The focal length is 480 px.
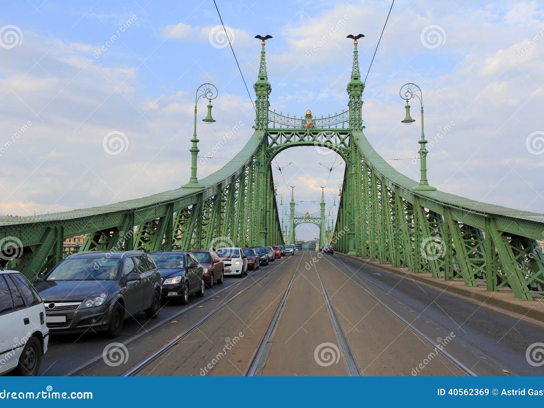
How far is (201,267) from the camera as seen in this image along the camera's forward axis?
16029mm

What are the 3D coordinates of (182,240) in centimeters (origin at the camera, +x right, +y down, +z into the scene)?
(-443, 180, 2370)

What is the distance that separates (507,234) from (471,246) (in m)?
4.00

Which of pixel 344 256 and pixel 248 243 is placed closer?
pixel 248 243

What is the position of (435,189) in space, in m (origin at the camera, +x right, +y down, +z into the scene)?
(7.38, -0.65, 21.57)

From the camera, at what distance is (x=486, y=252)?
1409 cm

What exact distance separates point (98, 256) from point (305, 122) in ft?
151

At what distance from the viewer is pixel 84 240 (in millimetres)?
14587

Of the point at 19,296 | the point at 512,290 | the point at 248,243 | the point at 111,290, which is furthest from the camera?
the point at 248,243

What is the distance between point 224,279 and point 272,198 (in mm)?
40552

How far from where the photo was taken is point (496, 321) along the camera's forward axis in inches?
411

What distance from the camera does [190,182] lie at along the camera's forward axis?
2401 cm

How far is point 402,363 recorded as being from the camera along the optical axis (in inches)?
263

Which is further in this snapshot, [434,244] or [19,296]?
[434,244]

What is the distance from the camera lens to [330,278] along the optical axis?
2442 centimetres

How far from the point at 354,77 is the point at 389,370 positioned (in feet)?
153

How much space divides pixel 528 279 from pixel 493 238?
4.55 feet

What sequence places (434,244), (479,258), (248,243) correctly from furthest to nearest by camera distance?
(248,243)
(434,244)
(479,258)

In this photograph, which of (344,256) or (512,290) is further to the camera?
(344,256)

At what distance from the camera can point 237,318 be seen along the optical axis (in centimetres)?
1093

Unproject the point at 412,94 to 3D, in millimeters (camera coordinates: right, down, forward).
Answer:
(6964, -5425, 23696)

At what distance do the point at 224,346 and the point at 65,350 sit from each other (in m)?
2.50

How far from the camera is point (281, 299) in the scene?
14561 mm
